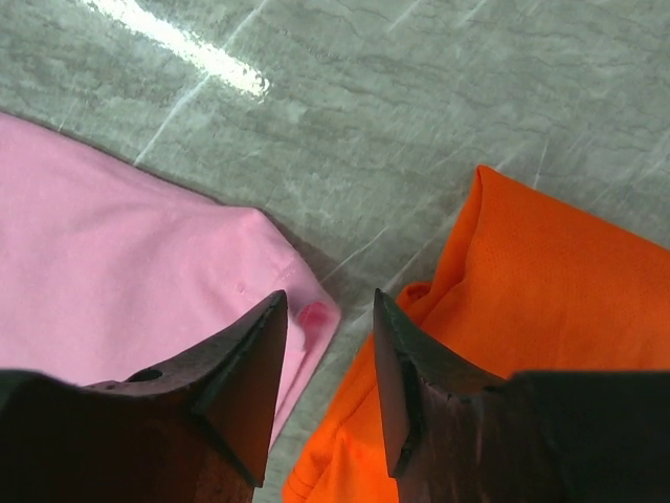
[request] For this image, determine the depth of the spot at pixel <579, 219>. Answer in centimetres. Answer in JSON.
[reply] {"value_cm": 15.7}
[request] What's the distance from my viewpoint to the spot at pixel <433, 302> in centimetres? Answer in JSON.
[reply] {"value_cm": 15.9}
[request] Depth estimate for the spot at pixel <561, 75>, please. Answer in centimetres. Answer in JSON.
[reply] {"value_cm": 15.7}
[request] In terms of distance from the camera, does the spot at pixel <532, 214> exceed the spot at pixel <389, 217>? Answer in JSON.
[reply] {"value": false}
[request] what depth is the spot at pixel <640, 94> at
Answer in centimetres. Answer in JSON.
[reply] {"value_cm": 15.8}
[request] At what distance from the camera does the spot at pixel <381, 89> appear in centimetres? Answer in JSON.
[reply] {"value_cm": 16.1}
